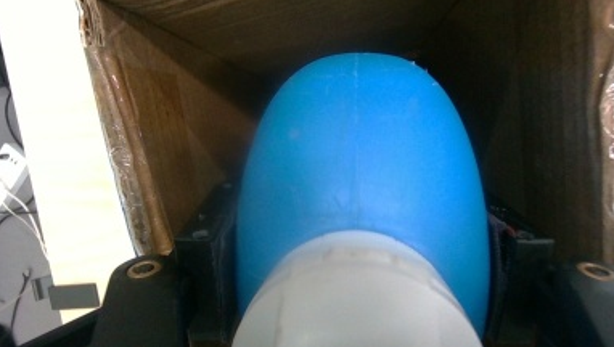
Question: Does the spot at pixel (31, 140) fall at a range of less than 0.2 m from the camera?
A) Yes B) No
Answer: B

Question: Depth ordering question: the spot at pixel (95, 164) in front of the blue bulb at pixel (360, 185) relative to the camera?
A) Yes B) No
Answer: B

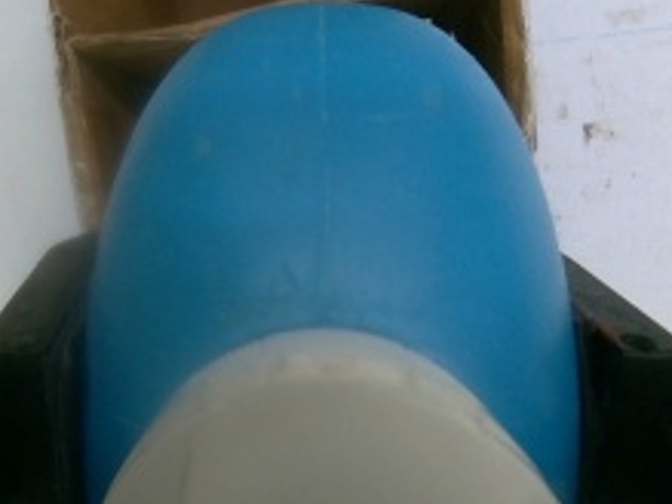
Question: Does the spot at pixel (78, 462) fall at a range of less than 0.17 m from the camera?
A) Yes B) No
Answer: A

Question: Depth ordering question: the blue spray bottle at pixel (320, 219) in front of the spot at pixel (47, 106) relative to the camera?
A) No B) Yes
Answer: B

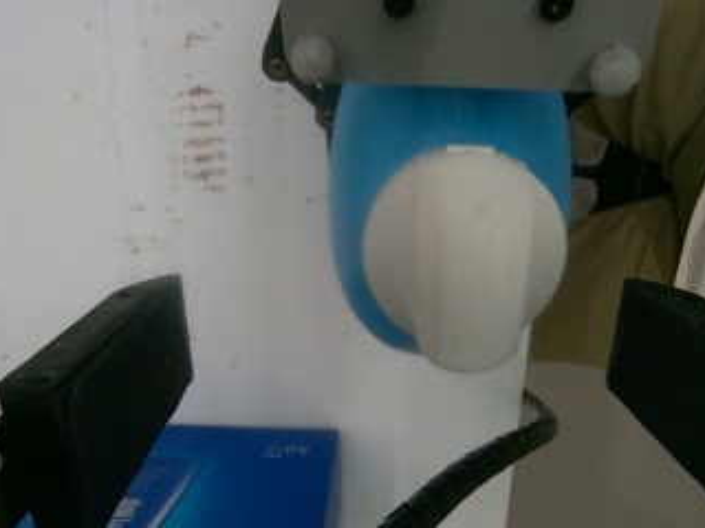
Question: Does the spot at pixel (18, 40) fall at a range of less than 0.6 m from the camera?
A) Yes B) No
Answer: A

Question: Depth ordering question: the white cap at pixel (461, 258) in front of the spot at pixel (631, 95) relative to the camera?
A) Yes B) No
Answer: A

